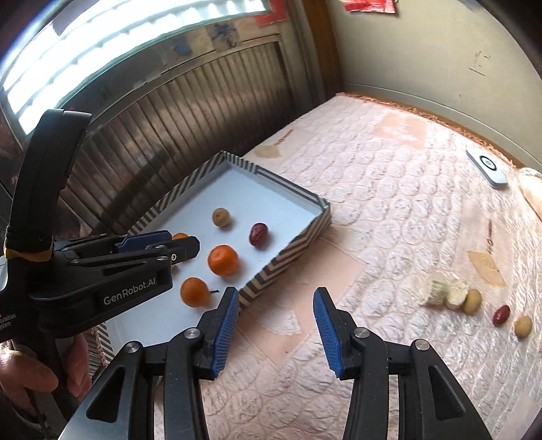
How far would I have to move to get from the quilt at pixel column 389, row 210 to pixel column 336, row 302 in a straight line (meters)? ~0.133 metres
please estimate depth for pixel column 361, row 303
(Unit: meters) ~0.179 metres
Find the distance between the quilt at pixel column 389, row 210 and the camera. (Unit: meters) ~0.226 metres
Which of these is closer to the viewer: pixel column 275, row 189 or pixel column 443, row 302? pixel column 443, row 302
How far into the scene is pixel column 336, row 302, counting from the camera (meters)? ~0.185 metres
